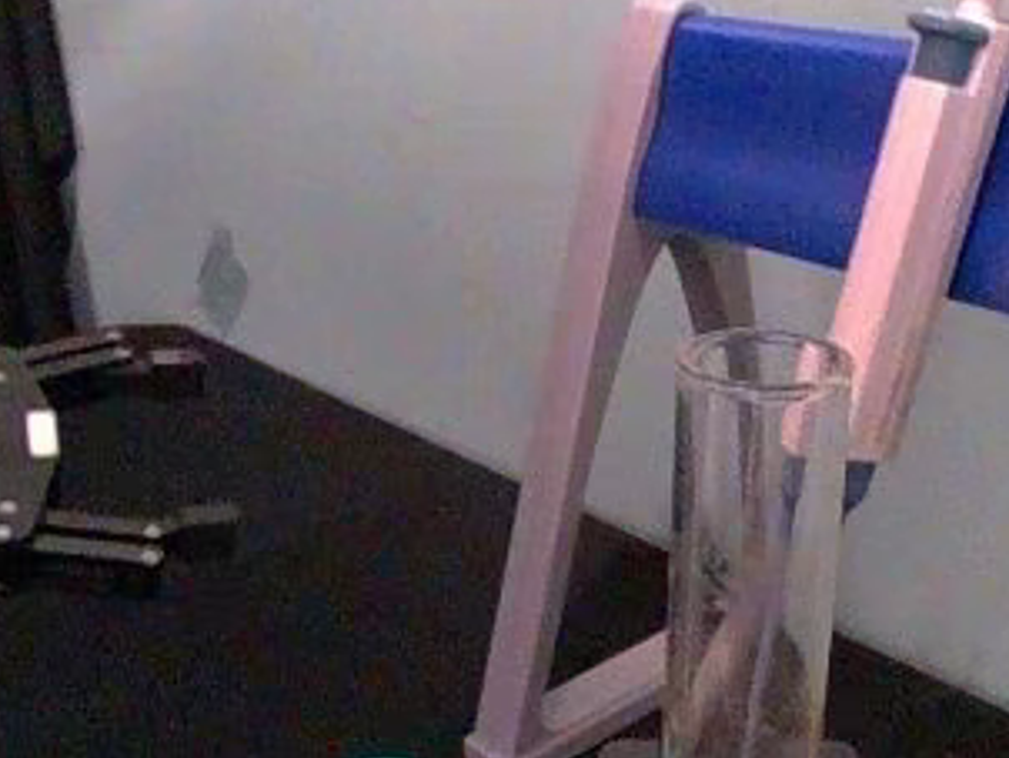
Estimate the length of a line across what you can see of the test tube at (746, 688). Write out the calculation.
True span: about 1.6 cm
Endpoints: (664, 685), (825, 692)
Apparent span = sqrt((825 - 664)^2 + (692 - 685)^2) = 161 px
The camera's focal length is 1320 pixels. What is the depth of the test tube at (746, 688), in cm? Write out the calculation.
Depth = focal length * true span / apparent span = 1320 * 1.6 / 161 = 13.1 cm
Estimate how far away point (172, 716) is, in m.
0.503
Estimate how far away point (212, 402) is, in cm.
80.5
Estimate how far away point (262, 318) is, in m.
0.868
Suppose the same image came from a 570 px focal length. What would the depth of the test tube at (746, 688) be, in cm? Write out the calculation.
Depth = focal length * true span / apparent span = 570 * 1.6 / 161 = 5.7 cm
